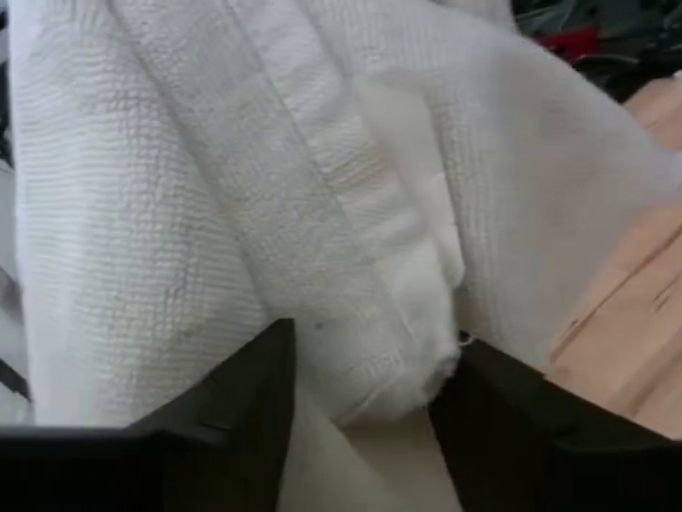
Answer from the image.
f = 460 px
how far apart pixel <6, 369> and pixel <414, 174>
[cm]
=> 239.4 centimeters
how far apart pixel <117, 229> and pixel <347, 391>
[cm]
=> 5.6 centimeters
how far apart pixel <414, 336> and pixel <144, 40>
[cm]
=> 8.2 centimeters
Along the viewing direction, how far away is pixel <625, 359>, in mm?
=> 269 millimeters
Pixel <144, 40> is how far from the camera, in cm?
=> 9.2 centimeters
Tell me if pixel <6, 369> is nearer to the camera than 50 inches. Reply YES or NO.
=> NO
